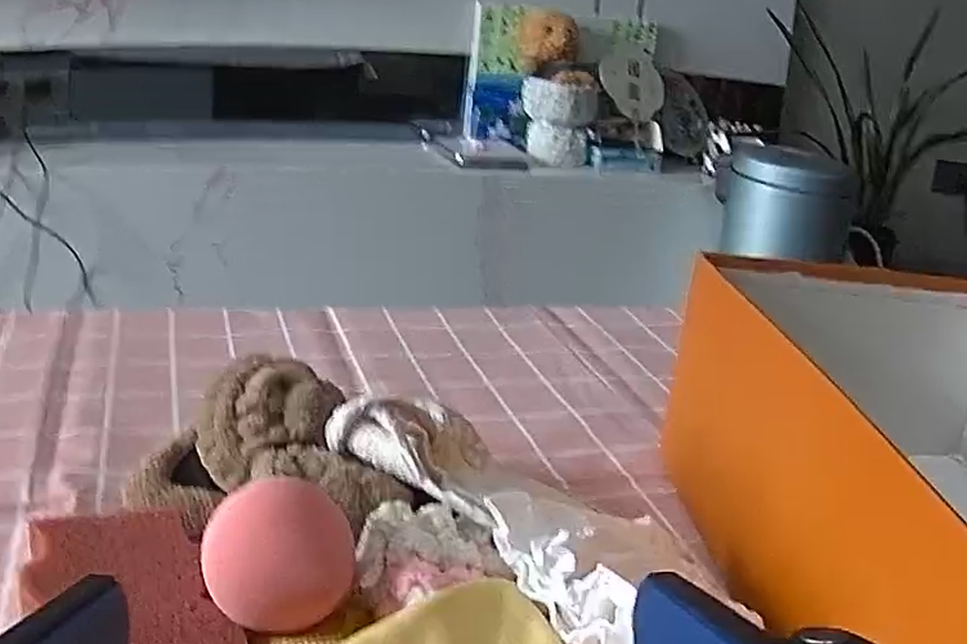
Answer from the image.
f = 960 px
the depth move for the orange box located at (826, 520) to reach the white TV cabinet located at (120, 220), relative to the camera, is farther
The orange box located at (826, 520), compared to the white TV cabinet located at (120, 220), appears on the right side in the image.
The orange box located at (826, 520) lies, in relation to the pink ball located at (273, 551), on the right side of it in the image.
